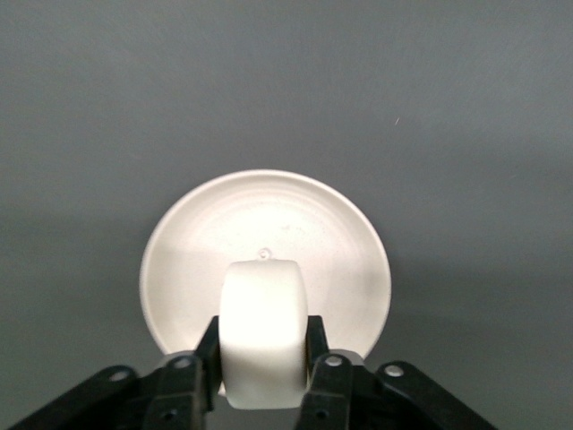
- Could you estimate how far point (168, 87) is from the camera?
a: 14.2 centimetres b: 7.6 centimetres c: 26.4 centimetres
- c
- how far away is point (169, 172) from the camera in this shot
a: 27.8 centimetres b: 42.1 centimetres
- a
- What's the distance between point (169, 172) and point (168, 87)?
a: 6.5 centimetres b: 11.9 centimetres
- a
